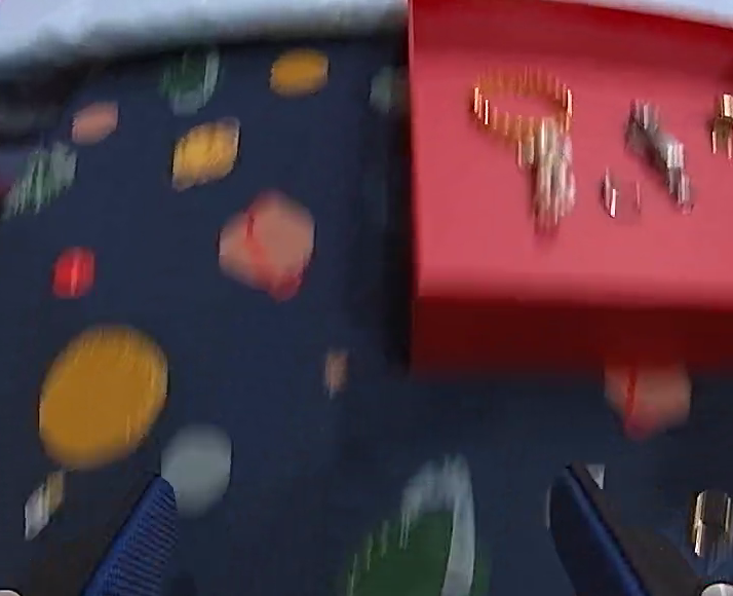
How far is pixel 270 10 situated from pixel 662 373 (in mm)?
297

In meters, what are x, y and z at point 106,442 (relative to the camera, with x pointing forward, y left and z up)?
(0.205, 0.092, -0.051)

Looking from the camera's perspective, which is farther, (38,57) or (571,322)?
(38,57)

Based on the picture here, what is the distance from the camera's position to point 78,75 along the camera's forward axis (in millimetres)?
369

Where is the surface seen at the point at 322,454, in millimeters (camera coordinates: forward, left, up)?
(203, 14, -51)

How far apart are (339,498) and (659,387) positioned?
12.4cm

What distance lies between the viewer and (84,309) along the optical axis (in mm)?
245

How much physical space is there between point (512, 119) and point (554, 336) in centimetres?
16.5

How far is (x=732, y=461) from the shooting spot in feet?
0.646

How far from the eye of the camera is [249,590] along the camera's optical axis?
17.3 centimetres

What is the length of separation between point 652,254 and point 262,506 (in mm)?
195

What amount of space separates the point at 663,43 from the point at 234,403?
13.26 inches

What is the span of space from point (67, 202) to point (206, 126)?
8.6 centimetres

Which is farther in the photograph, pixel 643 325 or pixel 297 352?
pixel 297 352

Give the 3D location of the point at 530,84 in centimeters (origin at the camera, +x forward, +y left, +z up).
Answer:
(34.2, -9.4, 12.3)

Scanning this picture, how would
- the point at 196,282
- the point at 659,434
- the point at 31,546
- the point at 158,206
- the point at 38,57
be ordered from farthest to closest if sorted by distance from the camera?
the point at 38,57, the point at 158,206, the point at 196,282, the point at 659,434, the point at 31,546

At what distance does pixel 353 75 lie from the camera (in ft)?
1.173

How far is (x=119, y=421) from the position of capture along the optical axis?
211 millimetres

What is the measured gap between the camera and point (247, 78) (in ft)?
1.181

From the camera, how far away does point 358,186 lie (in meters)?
0.291

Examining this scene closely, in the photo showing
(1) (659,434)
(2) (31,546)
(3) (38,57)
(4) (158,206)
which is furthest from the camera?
(3) (38,57)

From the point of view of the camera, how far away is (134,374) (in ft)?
0.735

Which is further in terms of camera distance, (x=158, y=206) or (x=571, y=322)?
(x=158, y=206)
